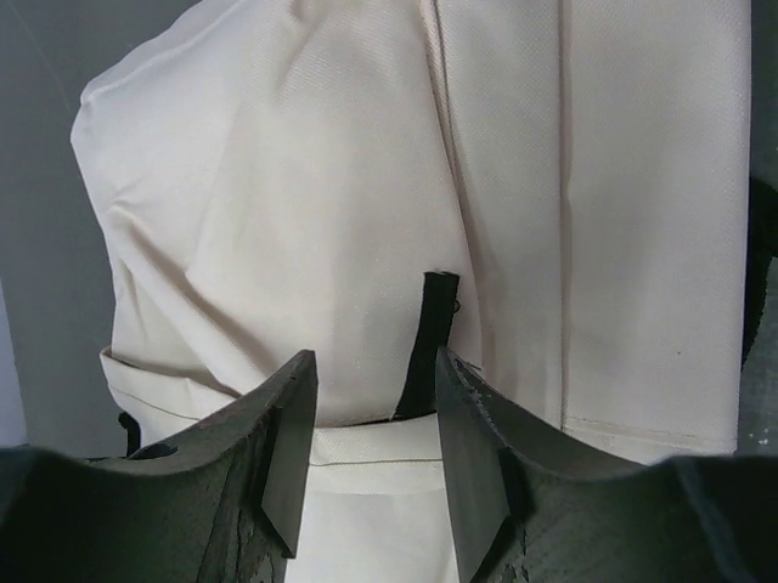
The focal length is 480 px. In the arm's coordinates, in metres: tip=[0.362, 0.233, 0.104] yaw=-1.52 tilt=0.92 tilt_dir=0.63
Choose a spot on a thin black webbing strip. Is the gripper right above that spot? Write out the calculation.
Thin black webbing strip: pixel (439, 298)
Where the gripper would land: (395, 353)
Gap right in the picture ≈ 0.014 m
Gap up in the picture ≈ 0.019 m
Picture right, in the arm's axes = (cos(yaw), sin(yaw)) = (cos(-1.52), sin(-1.52)) = (0.051, -0.999)
Picture up, in the arm's axes = (-sin(yaw), cos(yaw)) = (0.999, 0.051)
Move = gap right × picture right + gap up × picture up = 0.014 × (0.051, -0.999) + 0.019 × (0.999, 0.051) = (0.020, -0.013) m
Goal = tip + move = (0.362, 0.233) + (0.020, -0.013) = (0.382, 0.220) m
Length of the move = √(0.020² + (-0.013)²) = 0.024 m
Lined up (within 0.02 m)? 0.024 ≥ 0.02, so no
